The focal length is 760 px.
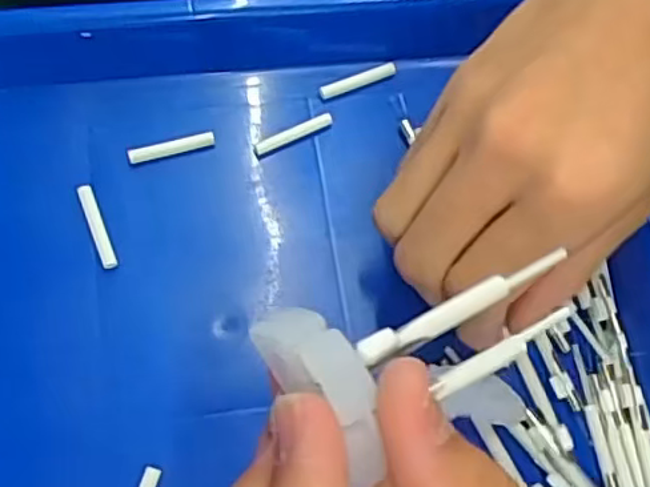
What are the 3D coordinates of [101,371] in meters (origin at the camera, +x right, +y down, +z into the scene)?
(-0.078, 0.045, 0.267)

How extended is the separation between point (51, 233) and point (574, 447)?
8.01 inches

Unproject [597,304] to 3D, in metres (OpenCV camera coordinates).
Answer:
(0.101, 0.023, 0.284)

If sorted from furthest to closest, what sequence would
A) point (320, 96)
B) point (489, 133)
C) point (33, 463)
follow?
1. point (320, 96)
2. point (33, 463)
3. point (489, 133)

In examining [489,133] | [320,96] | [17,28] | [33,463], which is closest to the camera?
[489,133]

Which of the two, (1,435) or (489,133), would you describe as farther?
(1,435)

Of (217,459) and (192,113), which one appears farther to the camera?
(192,113)

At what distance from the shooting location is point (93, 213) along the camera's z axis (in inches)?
11.22

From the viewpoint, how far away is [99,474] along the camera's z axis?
0.254 meters

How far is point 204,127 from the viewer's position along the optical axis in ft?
0.989

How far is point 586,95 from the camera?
0.711ft

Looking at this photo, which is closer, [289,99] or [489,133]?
[489,133]

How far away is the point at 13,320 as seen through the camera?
26.6 centimetres

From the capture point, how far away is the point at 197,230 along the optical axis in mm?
291

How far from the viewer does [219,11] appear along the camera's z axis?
294 millimetres

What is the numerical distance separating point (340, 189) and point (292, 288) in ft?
0.147

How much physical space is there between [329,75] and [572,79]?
0.125 meters

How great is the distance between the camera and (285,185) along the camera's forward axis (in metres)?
0.301

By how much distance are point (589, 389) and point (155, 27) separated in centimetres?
21.2

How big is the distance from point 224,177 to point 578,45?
14.0cm

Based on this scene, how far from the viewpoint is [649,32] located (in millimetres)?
219

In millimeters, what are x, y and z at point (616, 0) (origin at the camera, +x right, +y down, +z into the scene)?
(86, -72, 225)
